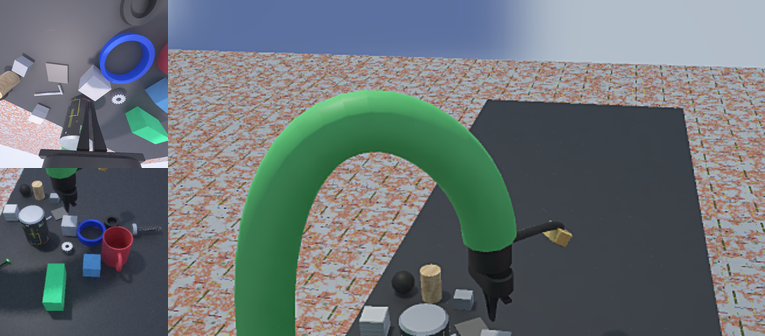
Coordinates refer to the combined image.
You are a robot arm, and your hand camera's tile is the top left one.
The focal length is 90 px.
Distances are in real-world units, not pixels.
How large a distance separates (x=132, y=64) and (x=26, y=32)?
8.56 inches

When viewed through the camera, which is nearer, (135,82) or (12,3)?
(12,3)

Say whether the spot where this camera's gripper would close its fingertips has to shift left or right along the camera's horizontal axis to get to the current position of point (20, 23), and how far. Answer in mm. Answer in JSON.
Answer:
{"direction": "left", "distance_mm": 120}

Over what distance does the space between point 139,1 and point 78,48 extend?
11.2cm

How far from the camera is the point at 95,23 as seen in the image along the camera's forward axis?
0.149 m

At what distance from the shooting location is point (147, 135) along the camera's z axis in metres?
0.241

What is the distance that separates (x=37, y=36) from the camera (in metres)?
0.166

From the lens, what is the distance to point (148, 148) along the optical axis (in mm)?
431

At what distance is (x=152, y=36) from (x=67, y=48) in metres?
0.154

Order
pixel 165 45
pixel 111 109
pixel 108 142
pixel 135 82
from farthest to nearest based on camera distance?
pixel 108 142, pixel 111 109, pixel 135 82, pixel 165 45

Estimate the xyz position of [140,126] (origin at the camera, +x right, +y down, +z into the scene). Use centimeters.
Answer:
(14.4, 11.0, 22.7)

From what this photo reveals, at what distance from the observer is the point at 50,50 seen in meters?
0.180

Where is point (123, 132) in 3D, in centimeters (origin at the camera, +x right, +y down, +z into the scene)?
(16.1, 19.8, 35.9)

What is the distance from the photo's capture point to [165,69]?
16.1 centimetres

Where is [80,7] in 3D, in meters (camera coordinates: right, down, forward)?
(-0.006, -0.119, 0.137)

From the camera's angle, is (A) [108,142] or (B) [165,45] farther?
(A) [108,142]

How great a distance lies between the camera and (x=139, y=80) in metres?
0.208

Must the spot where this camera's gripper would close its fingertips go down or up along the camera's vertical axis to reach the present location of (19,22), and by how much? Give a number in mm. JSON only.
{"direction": "up", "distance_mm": 138}

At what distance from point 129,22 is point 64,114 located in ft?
0.981

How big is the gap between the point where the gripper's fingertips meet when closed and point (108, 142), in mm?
389

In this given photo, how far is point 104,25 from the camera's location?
5.87 inches

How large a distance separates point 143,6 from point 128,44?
2.12 inches

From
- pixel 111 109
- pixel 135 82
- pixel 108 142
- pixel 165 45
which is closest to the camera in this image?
pixel 165 45

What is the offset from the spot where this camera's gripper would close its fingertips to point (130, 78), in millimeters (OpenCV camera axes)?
(86, -43, 35)

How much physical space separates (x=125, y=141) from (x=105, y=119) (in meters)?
0.201

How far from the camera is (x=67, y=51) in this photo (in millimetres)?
179

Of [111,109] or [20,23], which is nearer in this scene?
[20,23]
